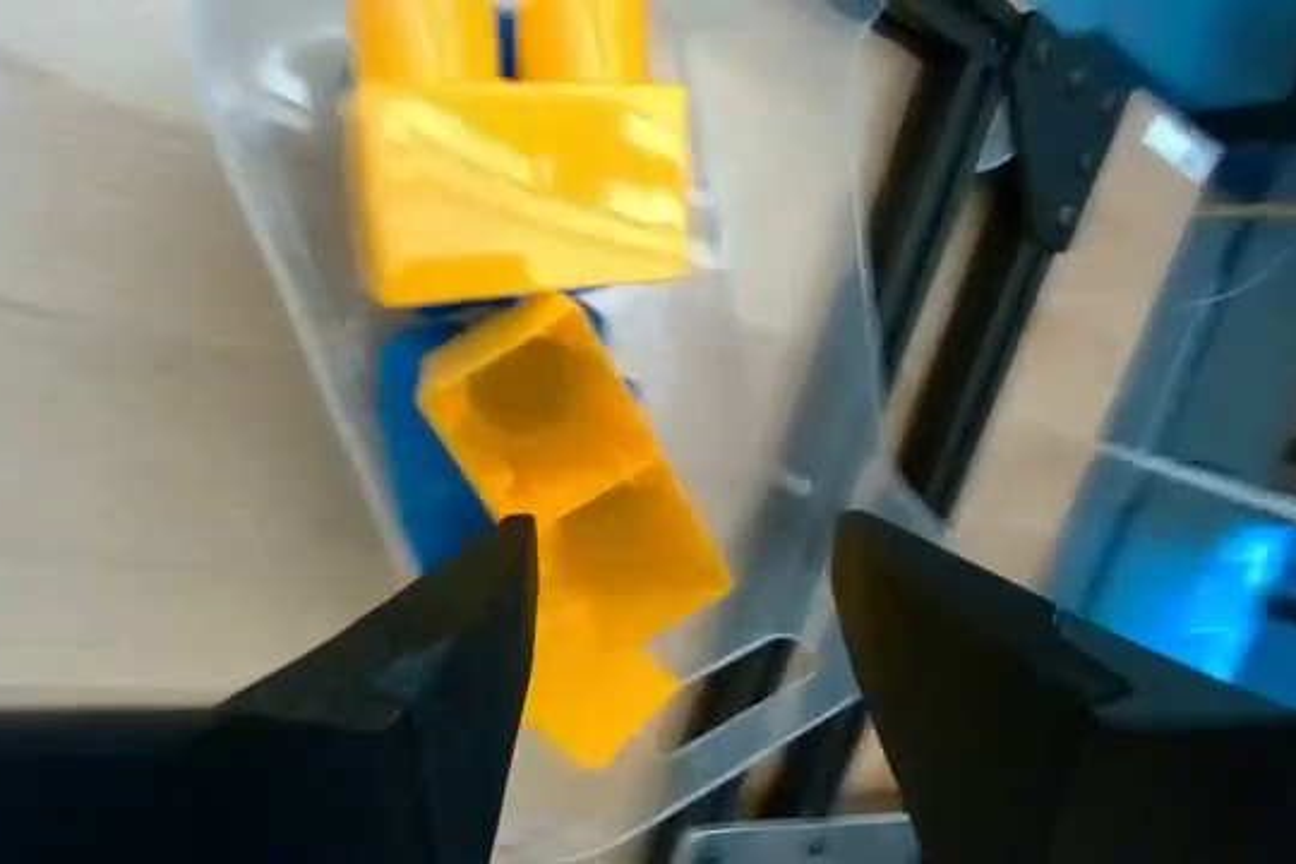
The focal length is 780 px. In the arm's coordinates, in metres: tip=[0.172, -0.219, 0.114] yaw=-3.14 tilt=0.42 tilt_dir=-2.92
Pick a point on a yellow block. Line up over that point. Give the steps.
Yellow block: at (526, 404)
Where the gripper would land: (596, 490)
Gap right in the picture ~ -0.010 m
Gap up in the picture ~ 0.015 m
Picture right, in the arm's axes = (cos(yaw), sin(yaw)) = (cos(-3.14), sin(-3.14)) = (-1.000, -0.002)
Picture up, in the arm's axes = (-sin(yaw), cos(yaw)) = (0.002, -1.000)
Move = gap right * picture right + gap up * picture up = -0.010 * (-1.000, -0.002) + 0.015 * (0.002, -1.000) = (0.010, -0.015) m
Goal = tip + move = (0.172, -0.219) + (0.010, -0.015) = (0.182, -0.234) m
Length of the move = sqrt(0.010**2 + (-0.015)**2) = 0.018 m
Lined up before moving (within 0.02 m)? 0.018 < 0.02, so yes
